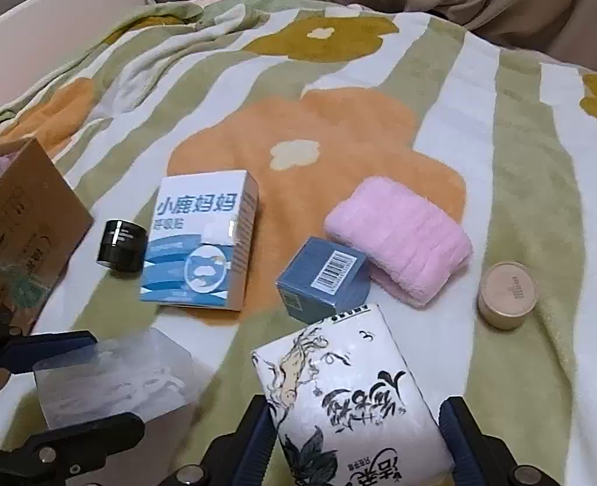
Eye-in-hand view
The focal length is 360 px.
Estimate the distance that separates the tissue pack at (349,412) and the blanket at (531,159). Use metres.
0.258 metres
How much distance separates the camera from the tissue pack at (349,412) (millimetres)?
93 millimetres
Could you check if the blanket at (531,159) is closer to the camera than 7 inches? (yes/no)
no
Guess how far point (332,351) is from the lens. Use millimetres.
107 millimetres
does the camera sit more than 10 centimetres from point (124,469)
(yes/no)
yes
